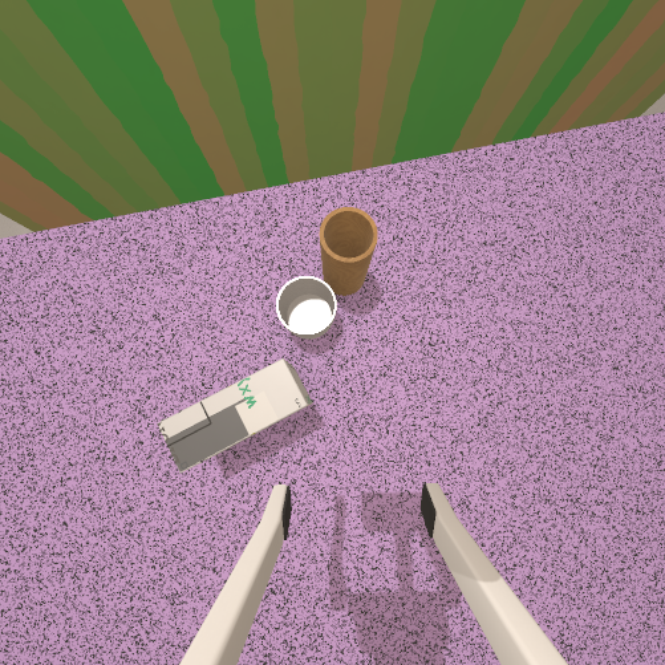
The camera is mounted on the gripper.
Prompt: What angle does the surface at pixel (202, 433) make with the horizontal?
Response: 0°

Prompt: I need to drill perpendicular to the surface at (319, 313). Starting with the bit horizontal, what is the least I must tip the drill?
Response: 90°

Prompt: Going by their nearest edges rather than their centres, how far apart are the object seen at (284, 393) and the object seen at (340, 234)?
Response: 9.8 cm

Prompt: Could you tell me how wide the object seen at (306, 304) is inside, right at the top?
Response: 5.7 cm

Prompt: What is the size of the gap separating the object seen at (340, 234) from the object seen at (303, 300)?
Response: 0.9 cm

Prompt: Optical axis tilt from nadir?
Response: 12°

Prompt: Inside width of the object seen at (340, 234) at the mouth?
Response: 4.4 cm

